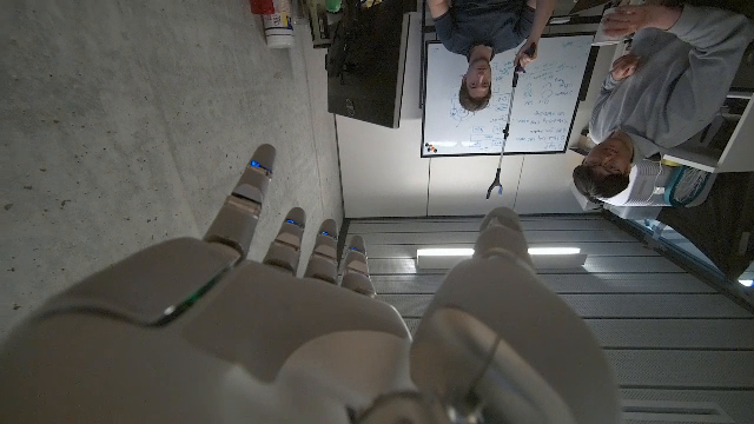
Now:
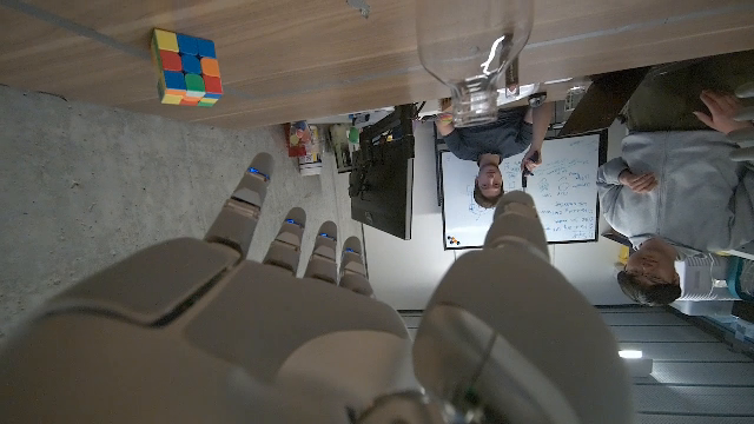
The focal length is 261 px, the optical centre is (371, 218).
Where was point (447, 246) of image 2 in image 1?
[423, 154]
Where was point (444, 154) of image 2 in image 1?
[431, 47]
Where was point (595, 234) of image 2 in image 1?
[564, 146]
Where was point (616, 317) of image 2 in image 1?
[563, 223]
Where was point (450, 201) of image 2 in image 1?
[432, 107]
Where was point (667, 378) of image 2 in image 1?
[594, 268]
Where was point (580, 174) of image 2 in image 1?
[565, 81]
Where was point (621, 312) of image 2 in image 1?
[566, 219]
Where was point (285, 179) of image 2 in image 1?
[249, 47]
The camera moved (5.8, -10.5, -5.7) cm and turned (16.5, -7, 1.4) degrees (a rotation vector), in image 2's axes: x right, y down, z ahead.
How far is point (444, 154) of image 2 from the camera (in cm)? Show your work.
Match in image 1: (431, 47)
Lens distortion: small, but non-square pixels can throw off triangulation
Estimated depth ≈ 214.6 cm
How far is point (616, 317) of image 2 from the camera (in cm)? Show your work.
Match in image 1: (563, 223)
Lens distortion: small, but non-square pixels can throw off triangulation
Estimated depth ≈ 221.7 cm
